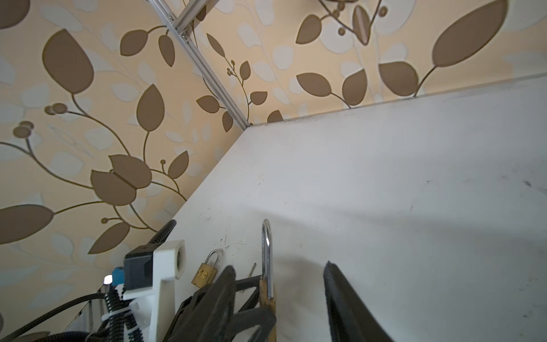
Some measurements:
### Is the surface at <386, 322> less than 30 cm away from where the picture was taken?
Yes

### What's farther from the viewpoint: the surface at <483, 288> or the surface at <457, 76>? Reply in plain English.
The surface at <457, 76> is further.

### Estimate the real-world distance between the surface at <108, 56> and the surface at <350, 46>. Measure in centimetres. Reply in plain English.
I'd say 70.5 cm.

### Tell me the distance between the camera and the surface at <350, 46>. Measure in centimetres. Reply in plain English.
I'd estimate 45.9 cm.

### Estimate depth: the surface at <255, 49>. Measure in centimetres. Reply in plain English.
Depth: 60.2 cm.

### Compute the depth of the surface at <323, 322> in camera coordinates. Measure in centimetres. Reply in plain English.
About 24.7 cm.

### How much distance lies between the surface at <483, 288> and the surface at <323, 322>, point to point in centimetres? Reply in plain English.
Roughly 17.6 cm.

